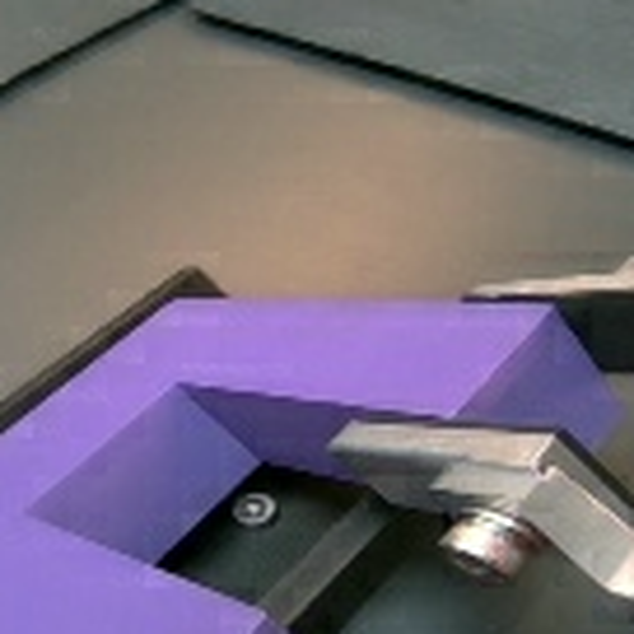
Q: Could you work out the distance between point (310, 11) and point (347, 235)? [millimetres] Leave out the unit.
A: 128
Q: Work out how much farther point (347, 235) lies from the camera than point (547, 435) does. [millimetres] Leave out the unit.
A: 167
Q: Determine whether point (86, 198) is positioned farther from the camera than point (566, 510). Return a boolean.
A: true
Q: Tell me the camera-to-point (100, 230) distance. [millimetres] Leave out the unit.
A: 285
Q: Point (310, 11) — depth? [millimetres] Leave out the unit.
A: 344
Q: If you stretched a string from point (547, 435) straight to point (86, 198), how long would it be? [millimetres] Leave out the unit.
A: 218
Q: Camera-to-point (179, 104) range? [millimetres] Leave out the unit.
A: 332
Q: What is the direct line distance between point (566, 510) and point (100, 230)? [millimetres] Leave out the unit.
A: 209
